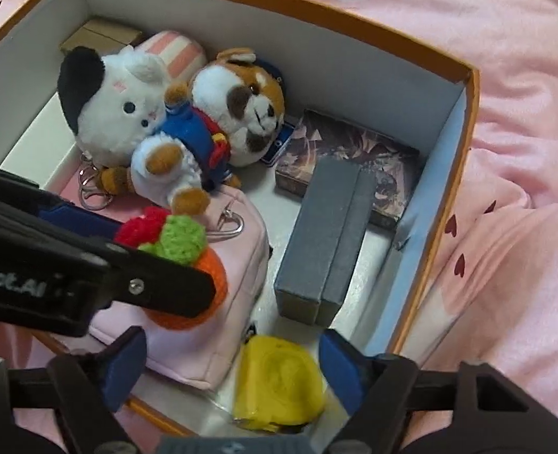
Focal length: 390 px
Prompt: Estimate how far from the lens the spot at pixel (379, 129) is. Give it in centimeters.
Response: 27.2cm.

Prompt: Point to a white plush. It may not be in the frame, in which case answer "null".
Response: (119, 106)

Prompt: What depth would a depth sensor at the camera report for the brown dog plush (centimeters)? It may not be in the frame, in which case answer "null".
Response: 23.2cm.

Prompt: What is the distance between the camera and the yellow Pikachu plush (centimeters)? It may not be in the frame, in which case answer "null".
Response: null

